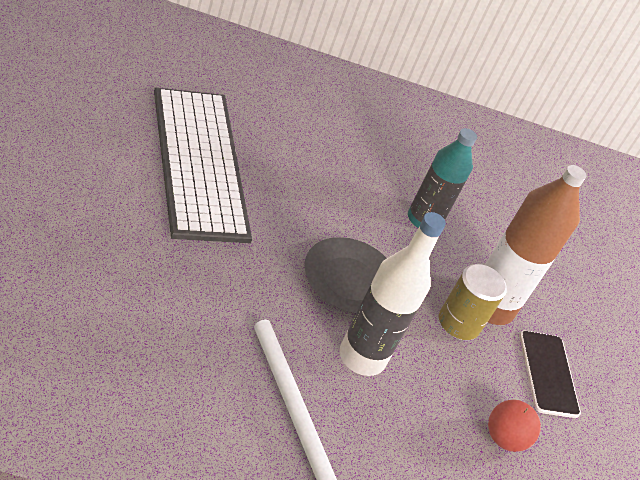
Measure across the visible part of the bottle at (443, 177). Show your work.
Actual size: about 6.4 cm
Endpoints: (428, 170), (462, 187)
Size in the image = sqrt((462 - 428)^2 + (187 - 170)^2) = 38 px
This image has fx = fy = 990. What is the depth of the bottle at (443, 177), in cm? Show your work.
Distance from the camera = focal length * actual size / size in the image = 990 * 6.4 / 38 = 166.7 cm
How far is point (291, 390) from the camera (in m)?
1.390
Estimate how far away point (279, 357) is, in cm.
142.4
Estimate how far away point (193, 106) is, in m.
1.768
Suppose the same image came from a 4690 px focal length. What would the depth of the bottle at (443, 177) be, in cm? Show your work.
Distance from the camera = focal length * actual size / size in the image = 4690 * 6.4 / 38 = 789.9 cm
